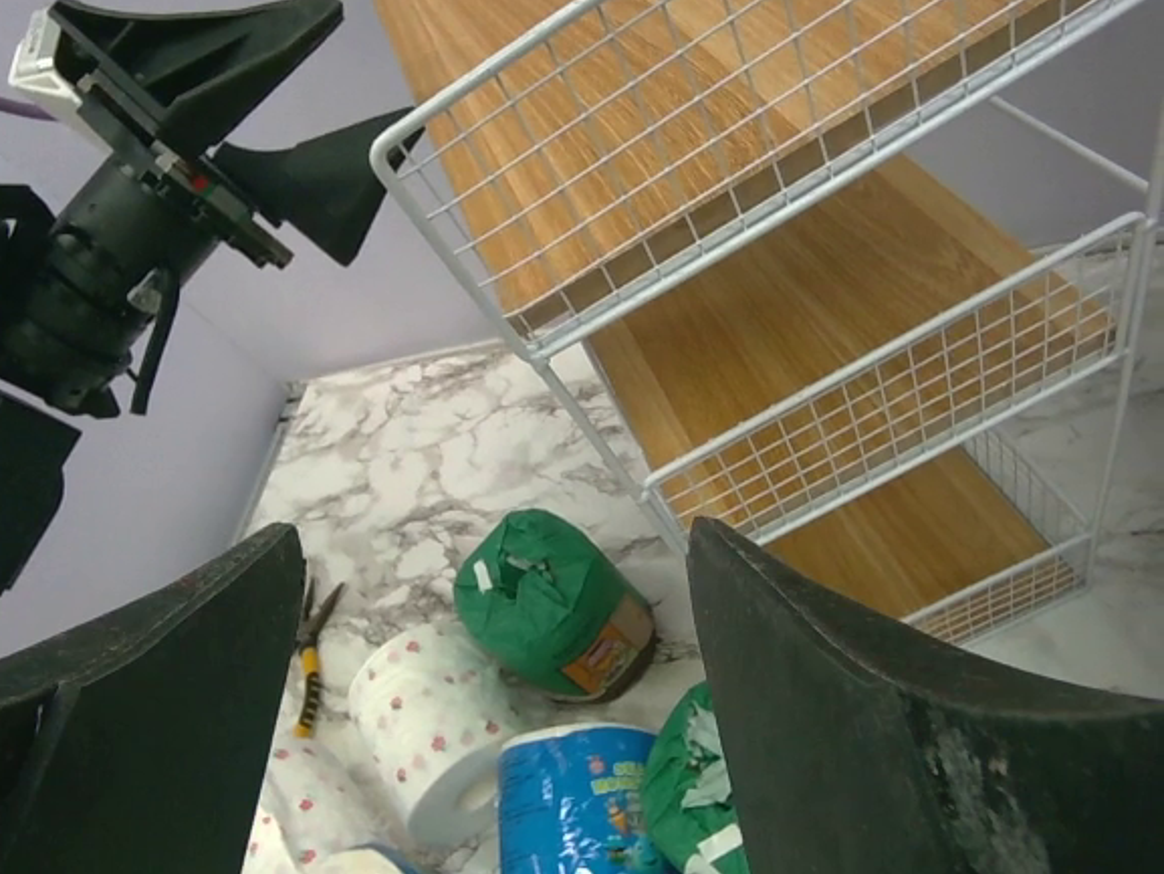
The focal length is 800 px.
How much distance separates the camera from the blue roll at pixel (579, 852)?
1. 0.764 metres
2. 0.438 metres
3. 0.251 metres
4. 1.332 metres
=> 2. 0.438 metres
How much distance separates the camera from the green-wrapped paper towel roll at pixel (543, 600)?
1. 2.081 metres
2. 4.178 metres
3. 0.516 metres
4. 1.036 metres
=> 3. 0.516 metres
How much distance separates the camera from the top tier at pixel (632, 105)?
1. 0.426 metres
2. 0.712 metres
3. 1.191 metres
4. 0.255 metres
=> 4. 0.255 metres
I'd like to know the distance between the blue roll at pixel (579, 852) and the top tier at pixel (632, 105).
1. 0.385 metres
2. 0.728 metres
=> 1. 0.385 metres
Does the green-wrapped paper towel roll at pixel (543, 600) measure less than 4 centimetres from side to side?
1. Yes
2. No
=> 2. No
